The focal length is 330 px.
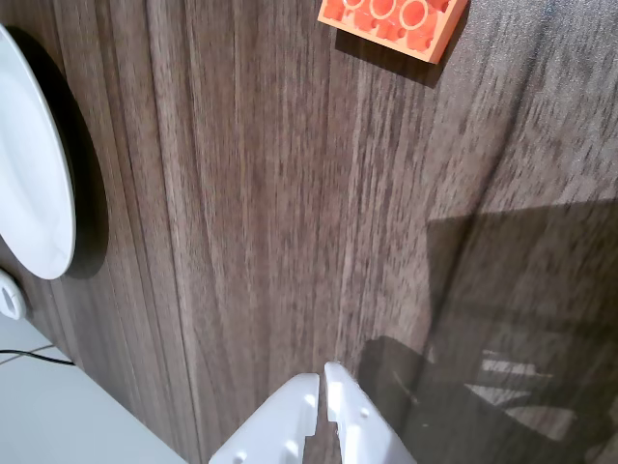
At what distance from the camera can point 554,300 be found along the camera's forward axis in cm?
9.7

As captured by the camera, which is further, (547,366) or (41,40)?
(41,40)

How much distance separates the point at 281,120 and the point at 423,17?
6.0 cm

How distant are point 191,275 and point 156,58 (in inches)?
4.57

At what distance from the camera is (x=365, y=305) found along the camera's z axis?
0.136 meters

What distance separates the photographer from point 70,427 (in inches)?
15.68

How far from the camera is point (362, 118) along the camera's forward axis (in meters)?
0.113

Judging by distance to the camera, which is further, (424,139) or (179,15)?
(179,15)

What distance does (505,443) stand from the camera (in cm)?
11.9

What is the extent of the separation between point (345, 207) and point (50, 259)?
0.265m

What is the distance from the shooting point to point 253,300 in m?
0.177

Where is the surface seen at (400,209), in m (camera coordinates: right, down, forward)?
(0.041, -0.015, 0.115)

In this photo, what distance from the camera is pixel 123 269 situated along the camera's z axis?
256mm

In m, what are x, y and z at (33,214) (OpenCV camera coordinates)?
(-0.219, -0.034, 0.296)

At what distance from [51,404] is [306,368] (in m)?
0.421

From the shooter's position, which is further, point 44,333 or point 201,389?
point 44,333

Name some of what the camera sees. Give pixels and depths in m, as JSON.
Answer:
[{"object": "plate", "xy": [30, 184], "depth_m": 0.285}]

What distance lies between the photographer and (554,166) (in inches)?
3.44
